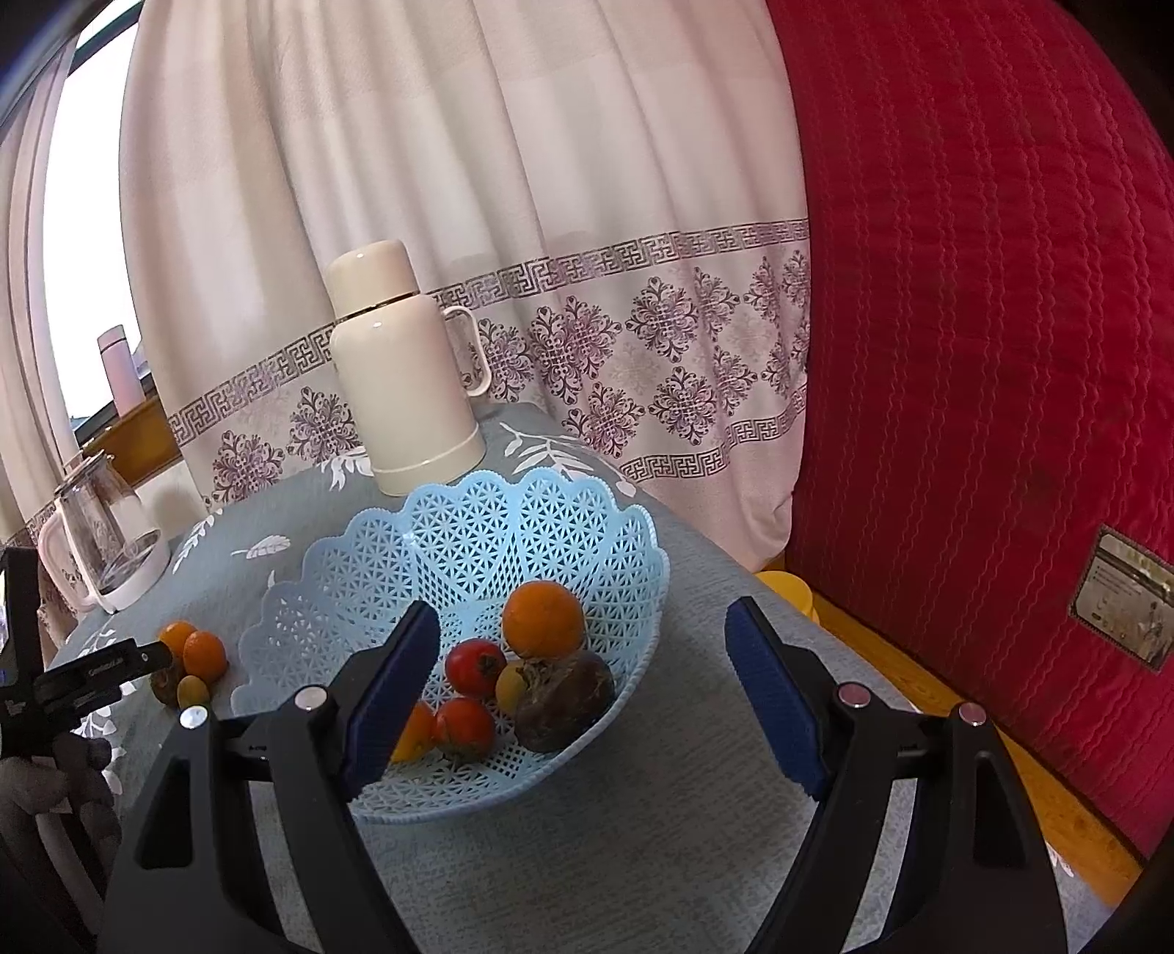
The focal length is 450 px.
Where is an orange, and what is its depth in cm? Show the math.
Position in the image: (544, 614)
Edge pixels: (502, 619), (583, 619)
Size in pixels = 583 - 502 = 81 px
True size ≈ 3.7 cm
Depth = focal length · true size / size in pixels = 450 · 3.7 / 81 = 20.6 cm
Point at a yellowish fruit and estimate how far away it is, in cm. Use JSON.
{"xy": [507, 677], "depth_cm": 17.2}
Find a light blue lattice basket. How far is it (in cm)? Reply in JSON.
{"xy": [458, 548], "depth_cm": 27.6}
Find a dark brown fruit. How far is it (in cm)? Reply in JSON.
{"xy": [569, 693], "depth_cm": 13.7}
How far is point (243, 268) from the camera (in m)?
0.46
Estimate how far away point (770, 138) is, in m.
0.70
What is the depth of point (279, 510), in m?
0.46
